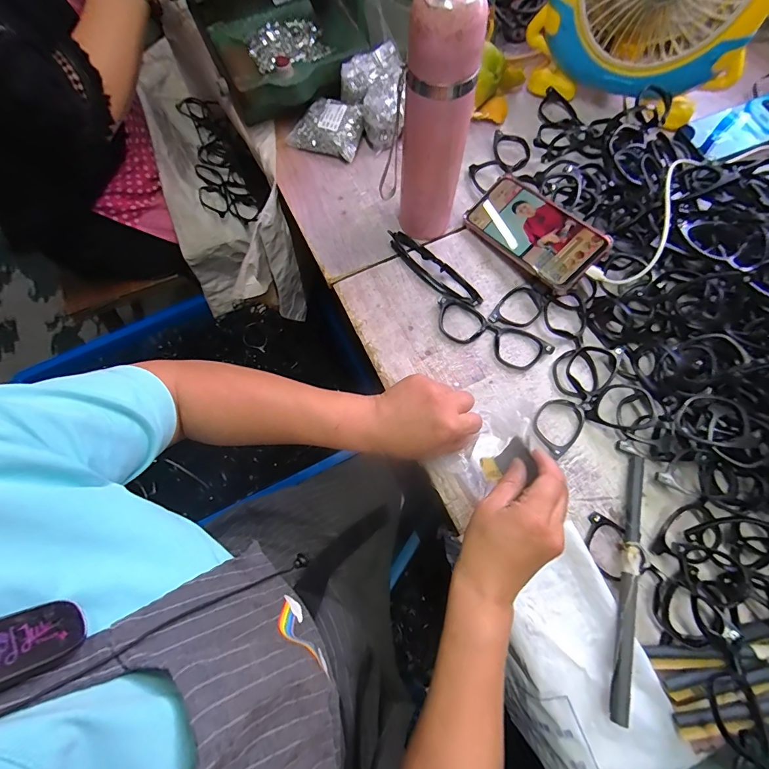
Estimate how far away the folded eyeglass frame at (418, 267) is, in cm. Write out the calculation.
Edge pixels: (389, 232), (479, 305)
Physical span across the view: about 14.1 cm
Span in pixels = sqrt((479 - 389)^2 + (305 - 232)^2) = 116 px
Focal length: about 390 px
Distance from the camera = focal length * physical span / span in pixels = 390 * 14.1 / 116 = 47.4 cm
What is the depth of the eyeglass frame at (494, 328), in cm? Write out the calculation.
Edge pixels: (440, 299), (552, 353)
Physical span across the view: about 14.6 cm
Span in pixels = sqrt((552 - 440)^2 + (353 - 299)^2) = 124 px
Distance from the camera = focal length * physical span / span in pixels = 390 * 14.6 / 124 = 45.9 cm
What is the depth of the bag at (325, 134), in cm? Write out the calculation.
Edge pixels: (288, 133), (356, 152)
Physical span across the view: about 10.0 cm
Span in pixels = sqrt((356 - 288)^2 + (152 - 133)^2) = 71 px
Distance from the camera = focal length * physical span / span in pixels = 390 * 10.0 / 71 = 54.9 cm
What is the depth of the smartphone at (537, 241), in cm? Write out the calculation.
Edge pixels: (480, 198), (587, 270)
Physical span across the view: about 15.5 cm
Span in pixels = sqrt((587 - 480)^2 + (270 - 198)^2) = 129 px
Distance from the camera = focal length * physical span / span in pixels = 390 * 15.5 / 129 = 46.9 cm
